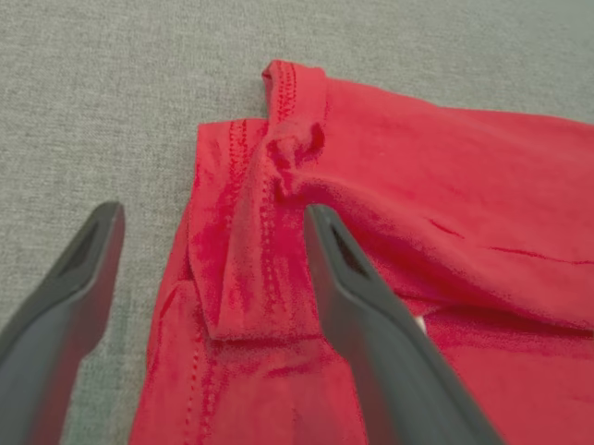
Where along the depth axis is the surface at [522, 425], counting from the camera?

around 5.6in

camera distance: the surface at [329, 247] less than the surface at [65, 59]? (yes/no)

yes

Could you estimate how far the surface at [559, 129] is from the camera?

around 7.8in

